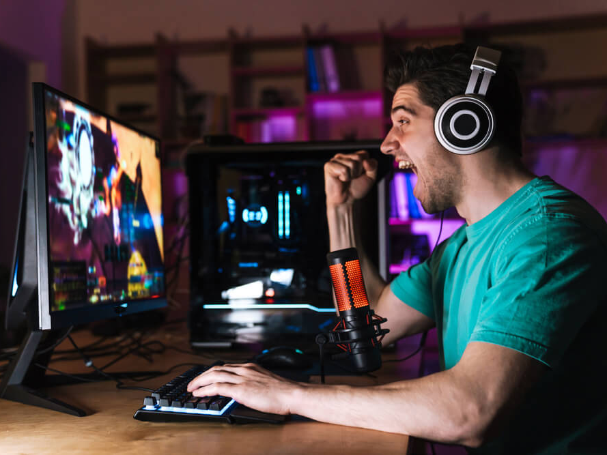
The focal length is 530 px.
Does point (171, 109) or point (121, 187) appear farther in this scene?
point (171, 109)

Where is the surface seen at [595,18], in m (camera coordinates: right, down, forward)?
(1.81, -1.29, 3.26)

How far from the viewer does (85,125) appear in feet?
3.05

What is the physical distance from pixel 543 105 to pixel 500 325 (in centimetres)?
319

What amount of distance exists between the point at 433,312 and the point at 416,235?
6.42ft

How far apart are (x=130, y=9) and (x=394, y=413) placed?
407 cm

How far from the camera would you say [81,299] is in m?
0.87

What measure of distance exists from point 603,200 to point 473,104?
302 cm

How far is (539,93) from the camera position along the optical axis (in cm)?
343

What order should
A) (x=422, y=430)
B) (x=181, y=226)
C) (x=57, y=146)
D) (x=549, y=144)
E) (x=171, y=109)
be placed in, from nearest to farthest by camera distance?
(x=422, y=430)
(x=57, y=146)
(x=181, y=226)
(x=549, y=144)
(x=171, y=109)

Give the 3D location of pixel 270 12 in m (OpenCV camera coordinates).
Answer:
(-0.24, -1.54, 3.79)

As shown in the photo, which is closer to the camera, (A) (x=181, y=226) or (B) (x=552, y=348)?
(B) (x=552, y=348)

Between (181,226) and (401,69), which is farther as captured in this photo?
(181,226)

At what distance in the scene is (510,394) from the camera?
642mm

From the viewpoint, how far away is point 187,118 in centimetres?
373

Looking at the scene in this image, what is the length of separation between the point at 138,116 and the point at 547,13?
2876mm

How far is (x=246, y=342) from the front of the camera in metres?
1.27

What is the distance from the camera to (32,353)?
0.91 m

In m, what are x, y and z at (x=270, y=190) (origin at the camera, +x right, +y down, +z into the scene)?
(-0.08, -0.09, 1.28)

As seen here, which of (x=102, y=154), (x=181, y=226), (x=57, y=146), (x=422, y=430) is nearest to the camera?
(x=422, y=430)

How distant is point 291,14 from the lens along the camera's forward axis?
375 centimetres

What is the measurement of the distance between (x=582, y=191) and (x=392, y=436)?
329cm

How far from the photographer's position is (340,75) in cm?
365
